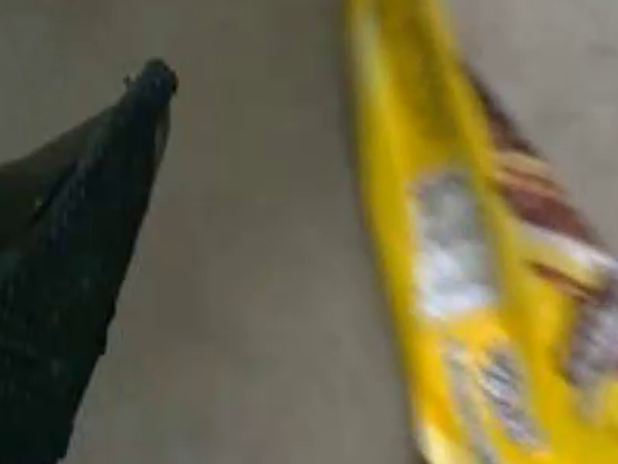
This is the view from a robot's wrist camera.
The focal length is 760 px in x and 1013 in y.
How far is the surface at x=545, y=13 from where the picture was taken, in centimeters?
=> Approximately 24.9 cm.
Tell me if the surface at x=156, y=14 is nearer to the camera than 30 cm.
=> Yes.
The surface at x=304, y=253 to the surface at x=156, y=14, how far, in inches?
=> Approximately 2.8 in.
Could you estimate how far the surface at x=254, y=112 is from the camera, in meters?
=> Approximately 0.221 m.
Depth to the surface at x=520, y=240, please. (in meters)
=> Approximately 0.199 m.
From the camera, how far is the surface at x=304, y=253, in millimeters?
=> Approximately 206 mm.
